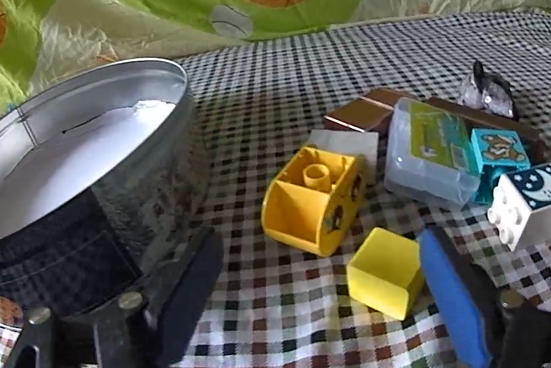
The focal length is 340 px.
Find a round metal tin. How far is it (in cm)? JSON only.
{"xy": [54, 165], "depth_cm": 26.3}
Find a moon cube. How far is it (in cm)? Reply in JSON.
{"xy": [534, 204], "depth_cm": 14.3}
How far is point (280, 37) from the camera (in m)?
0.52
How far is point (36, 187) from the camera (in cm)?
23.5
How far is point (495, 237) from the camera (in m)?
0.17
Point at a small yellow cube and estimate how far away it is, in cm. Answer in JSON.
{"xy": [385, 273], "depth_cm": 12.9}
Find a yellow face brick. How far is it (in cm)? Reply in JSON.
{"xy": [314, 204], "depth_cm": 15.6}
